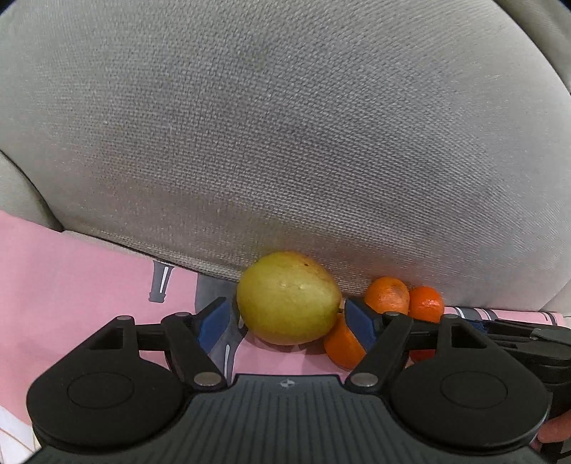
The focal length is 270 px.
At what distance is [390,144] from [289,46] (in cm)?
8.2

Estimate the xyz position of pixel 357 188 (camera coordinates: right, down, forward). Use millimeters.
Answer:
(45, -32, 165)

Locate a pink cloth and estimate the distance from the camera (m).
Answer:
[71,285], 0.134 m

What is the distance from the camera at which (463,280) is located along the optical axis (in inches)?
8.98

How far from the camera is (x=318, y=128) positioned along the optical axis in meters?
0.141

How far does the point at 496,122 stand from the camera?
0.436 feet

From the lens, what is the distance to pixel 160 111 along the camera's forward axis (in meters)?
0.131

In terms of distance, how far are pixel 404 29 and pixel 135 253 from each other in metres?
0.230

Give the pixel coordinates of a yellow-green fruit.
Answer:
(287, 298)

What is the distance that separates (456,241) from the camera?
0.195 metres

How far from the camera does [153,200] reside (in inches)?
6.69

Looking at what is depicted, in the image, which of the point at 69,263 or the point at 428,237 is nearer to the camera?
the point at 69,263

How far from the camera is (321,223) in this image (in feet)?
0.599

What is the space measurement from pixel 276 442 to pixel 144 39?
0.599 feet

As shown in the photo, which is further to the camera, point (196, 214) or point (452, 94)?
point (196, 214)

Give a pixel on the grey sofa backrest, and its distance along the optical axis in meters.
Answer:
[285,142], 0.146 meters

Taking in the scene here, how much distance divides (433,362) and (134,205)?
0.654 feet

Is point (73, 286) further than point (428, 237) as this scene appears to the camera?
No

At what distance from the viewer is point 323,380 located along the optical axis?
61 millimetres

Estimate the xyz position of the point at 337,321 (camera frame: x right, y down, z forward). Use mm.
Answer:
(33, 54, 167)
